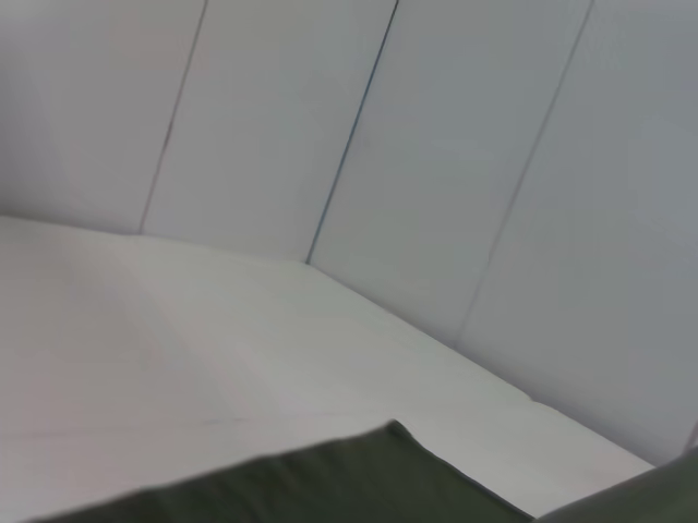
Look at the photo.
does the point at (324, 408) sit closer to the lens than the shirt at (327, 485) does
No
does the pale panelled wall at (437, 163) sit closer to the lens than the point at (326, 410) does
No
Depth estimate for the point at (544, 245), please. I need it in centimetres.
110.3
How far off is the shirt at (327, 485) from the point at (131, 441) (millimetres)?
158
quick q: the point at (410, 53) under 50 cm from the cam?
No
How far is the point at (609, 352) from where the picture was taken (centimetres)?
101.8
